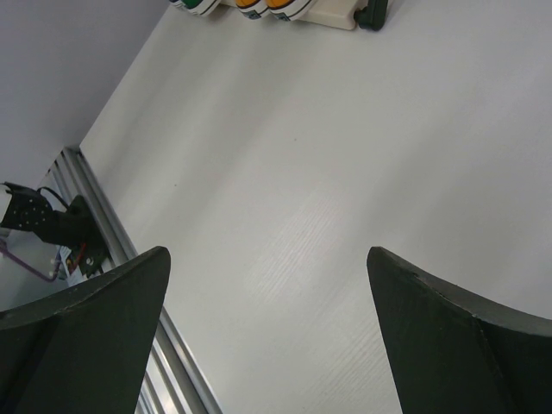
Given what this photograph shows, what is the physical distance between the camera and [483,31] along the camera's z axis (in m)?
0.34

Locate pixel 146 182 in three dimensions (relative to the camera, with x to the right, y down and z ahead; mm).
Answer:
(-231, -49, 601)

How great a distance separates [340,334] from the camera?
0.34 meters

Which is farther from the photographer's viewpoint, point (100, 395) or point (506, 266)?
point (506, 266)

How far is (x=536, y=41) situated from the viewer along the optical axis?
1.033 feet

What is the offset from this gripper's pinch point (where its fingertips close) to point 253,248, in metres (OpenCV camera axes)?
(-0.025, 0.029, 0.280)

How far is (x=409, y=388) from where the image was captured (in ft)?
0.35

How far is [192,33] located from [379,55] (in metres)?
0.41

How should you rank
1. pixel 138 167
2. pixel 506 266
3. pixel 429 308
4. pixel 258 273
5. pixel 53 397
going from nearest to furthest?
pixel 53 397, pixel 429 308, pixel 506 266, pixel 258 273, pixel 138 167

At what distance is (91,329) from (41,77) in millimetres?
852

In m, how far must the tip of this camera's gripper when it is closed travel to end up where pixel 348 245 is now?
0.23

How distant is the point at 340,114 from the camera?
16.28 inches

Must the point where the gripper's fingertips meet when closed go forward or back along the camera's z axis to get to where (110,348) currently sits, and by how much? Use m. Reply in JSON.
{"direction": "back", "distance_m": 0.054}

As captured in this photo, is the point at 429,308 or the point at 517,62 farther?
the point at 517,62

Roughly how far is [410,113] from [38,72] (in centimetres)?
76.8

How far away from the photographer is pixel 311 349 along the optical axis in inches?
13.80

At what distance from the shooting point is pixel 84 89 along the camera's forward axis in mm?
785

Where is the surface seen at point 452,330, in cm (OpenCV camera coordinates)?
(4.2, 2.9, 8.1)

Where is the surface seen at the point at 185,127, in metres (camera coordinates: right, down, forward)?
(-0.155, -0.143, 0.582)

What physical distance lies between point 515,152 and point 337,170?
171mm

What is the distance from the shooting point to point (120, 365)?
0.331 ft

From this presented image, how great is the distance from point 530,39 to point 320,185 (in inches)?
9.68

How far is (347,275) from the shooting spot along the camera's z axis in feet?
1.16

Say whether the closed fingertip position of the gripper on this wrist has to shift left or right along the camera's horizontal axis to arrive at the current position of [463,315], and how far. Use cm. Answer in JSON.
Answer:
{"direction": "right", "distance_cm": 4.8}

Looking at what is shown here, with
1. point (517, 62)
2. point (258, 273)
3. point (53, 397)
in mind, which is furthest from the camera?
point (258, 273)

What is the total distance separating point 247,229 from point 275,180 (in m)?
0.07

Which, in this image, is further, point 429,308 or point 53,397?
point 429,308
